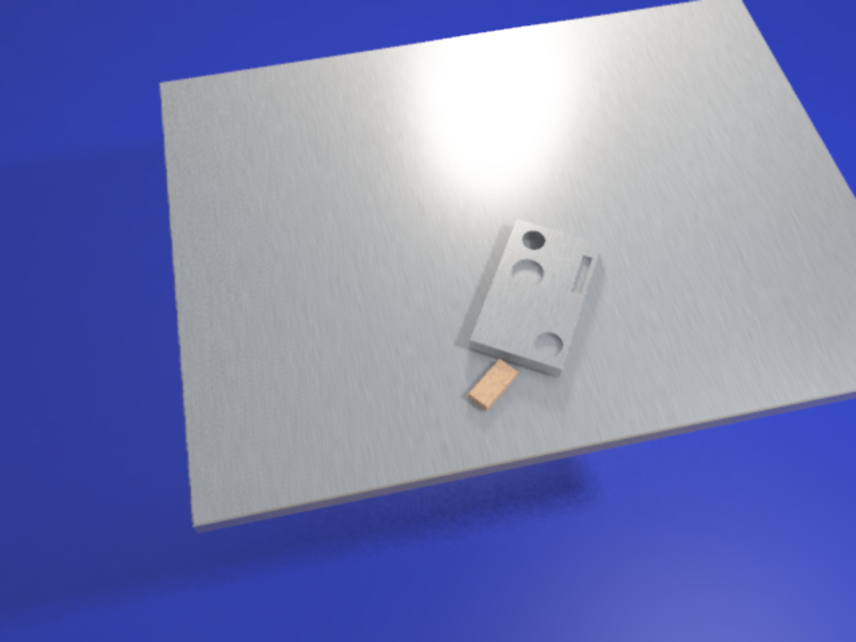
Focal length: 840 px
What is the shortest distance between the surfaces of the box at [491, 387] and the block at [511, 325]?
Around 0.7 centimetres
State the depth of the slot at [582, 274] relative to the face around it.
Around 0.6 centimetres
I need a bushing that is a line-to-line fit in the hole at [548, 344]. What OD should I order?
Around 3.5 centimetres
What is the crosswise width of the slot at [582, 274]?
Around 1.3 centimetres
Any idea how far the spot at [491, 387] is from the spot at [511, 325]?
Around 8.6 centimetres
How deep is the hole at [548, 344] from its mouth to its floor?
Around 0.7 centimetres
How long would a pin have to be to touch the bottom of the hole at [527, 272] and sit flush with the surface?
Around 0.6 centimetres
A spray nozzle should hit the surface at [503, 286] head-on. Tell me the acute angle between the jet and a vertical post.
Around 0 degrees
